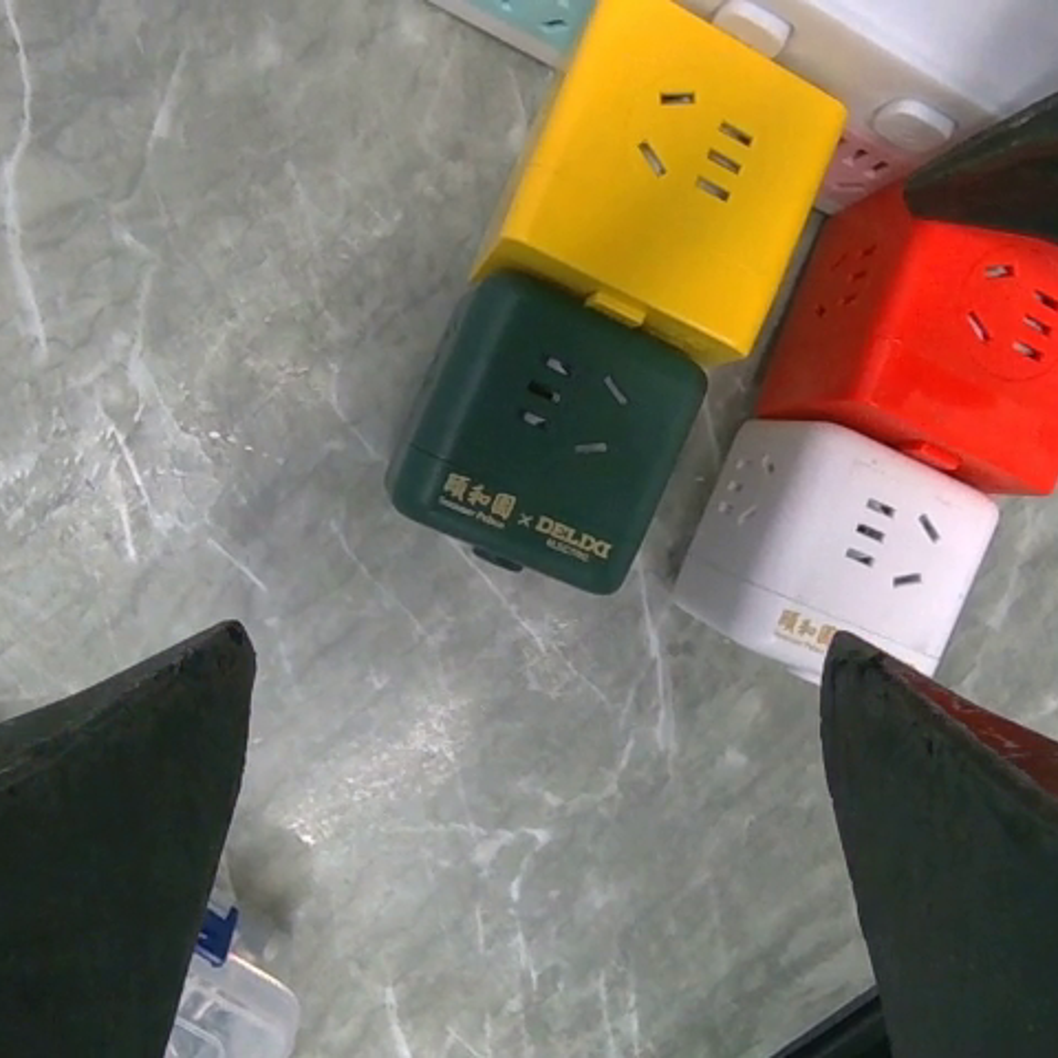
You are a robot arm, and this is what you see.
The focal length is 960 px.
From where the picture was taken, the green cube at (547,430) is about 20.5 centimetres away.
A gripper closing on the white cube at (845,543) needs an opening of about 6.9 centimetres.
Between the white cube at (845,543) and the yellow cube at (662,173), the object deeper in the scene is the white cube.
